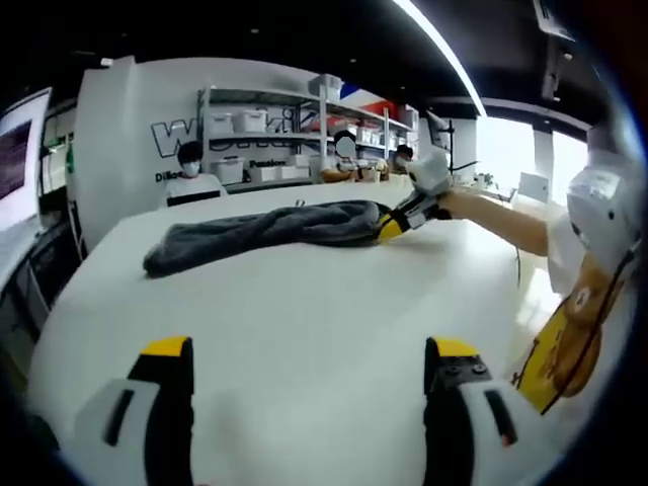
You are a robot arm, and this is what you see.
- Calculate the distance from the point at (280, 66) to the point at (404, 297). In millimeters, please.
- It's about 3526 mm.
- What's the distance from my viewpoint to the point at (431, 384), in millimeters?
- About 69 mm from the camera.
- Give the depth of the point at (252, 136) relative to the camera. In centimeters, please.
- Estimated at 197.4 cm.
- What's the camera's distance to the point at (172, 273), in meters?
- Depth: 0.285 m.
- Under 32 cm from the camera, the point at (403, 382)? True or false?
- True
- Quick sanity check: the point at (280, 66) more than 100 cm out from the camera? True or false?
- True
